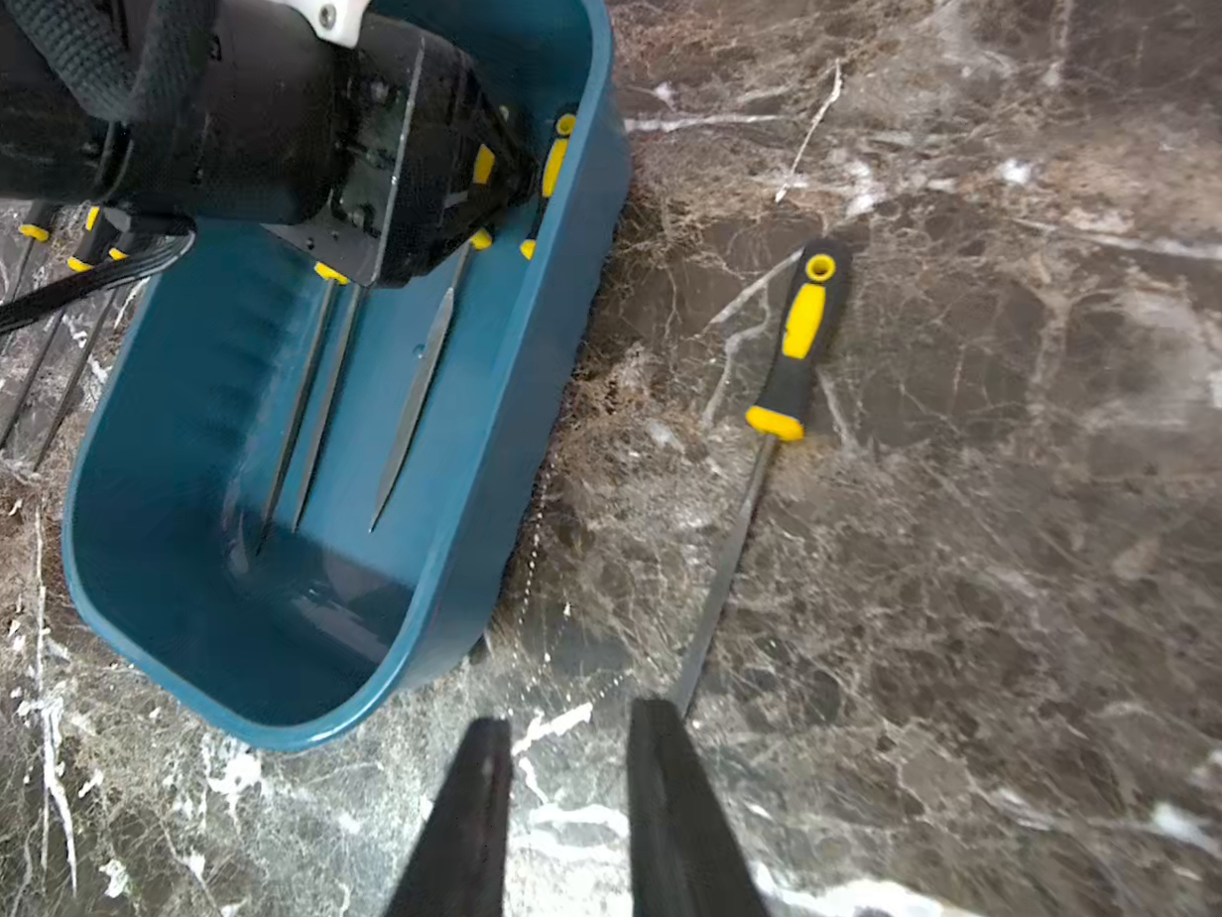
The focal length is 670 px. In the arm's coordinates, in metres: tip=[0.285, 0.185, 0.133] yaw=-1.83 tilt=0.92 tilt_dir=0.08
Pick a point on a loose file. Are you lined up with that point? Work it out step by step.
Loose file: at (796, 334)
Spot straight below the gripper: (727, 712)
Error right in the image ≈ 0.033 m
Error up in the image ≈ 0.101 m
Image right, in the arm's axes = (cos(yaw), sin(yaw)) = (cos(-1.83), sin(-1.83)) = (-0.256, -0.967)
Image up, in the arm's axes = (-sin(yaw), cos(yaw)) = (0.967, -0.256)
Move = error right × image right + error up × image up = 0.033 × (-0.256, -0.967) + 0.101 × (0.967, -0.256) = (0.089, -0.058) m
New position = tip + move = (0.285, 0.185) + (0.089, -0.058) = (0.374, 0.127) m
Distance to move = √(0.089² + (-0.058)²) = 0.106 m
Lined up (within 0.02 m)? 0.106 ≥ 0.02, so no
